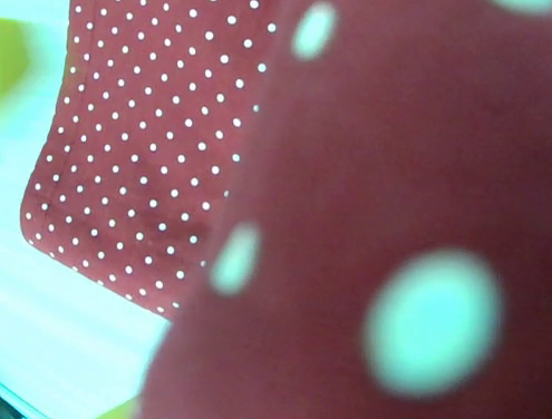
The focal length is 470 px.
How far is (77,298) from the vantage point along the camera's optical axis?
29.5 centimetres

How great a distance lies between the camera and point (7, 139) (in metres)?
0.281

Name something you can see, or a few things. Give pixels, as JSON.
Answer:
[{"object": "held cloth", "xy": [454, 154]}]

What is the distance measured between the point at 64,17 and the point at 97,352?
0.739ft

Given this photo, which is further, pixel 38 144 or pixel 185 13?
pixel 38 144

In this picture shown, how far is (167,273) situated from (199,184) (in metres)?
0.051

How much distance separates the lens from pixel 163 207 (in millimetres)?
231

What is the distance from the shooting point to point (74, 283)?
0.957 feet

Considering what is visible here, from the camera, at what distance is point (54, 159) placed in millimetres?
252

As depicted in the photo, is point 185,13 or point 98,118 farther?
point 98,118

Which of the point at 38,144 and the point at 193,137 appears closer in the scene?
the point at 193,137

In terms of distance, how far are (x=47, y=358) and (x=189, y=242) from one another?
21.2cm

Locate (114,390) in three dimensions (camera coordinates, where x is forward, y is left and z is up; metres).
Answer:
(0.312, 0.115, -0.136)

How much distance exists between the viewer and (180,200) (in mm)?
226

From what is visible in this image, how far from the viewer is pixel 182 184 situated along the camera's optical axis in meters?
0.223

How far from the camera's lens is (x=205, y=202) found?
22.1 centimetres

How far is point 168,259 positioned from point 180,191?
3.6 centimetres

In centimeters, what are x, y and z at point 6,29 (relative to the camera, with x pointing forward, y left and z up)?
(9.8, 6.8, 4.5)
